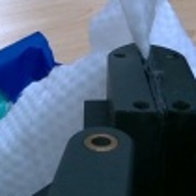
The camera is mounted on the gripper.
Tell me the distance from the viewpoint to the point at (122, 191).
6.3 cm, roughly.

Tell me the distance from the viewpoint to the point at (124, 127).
8.3 cm, roughly.

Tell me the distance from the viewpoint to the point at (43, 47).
23.8 cm, roughly.

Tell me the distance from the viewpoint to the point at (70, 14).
34.8 cm, roughly.

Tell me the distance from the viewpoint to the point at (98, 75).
13.3 cm, roughly.

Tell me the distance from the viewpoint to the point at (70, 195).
6.3 cm, roughly.

